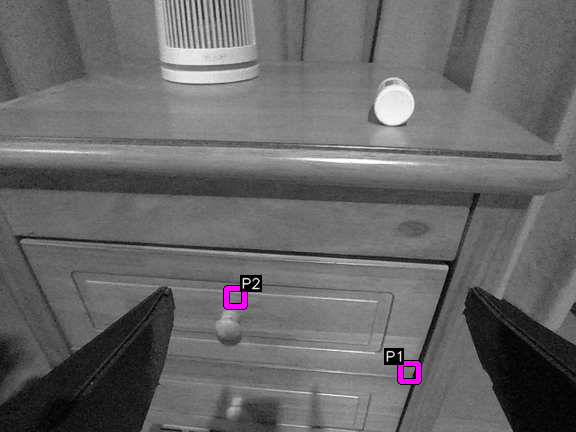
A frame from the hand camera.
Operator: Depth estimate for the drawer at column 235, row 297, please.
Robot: ~31.9 cm
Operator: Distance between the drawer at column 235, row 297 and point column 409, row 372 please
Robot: ~19.1 cm
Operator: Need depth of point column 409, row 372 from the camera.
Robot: ~35.5 cm
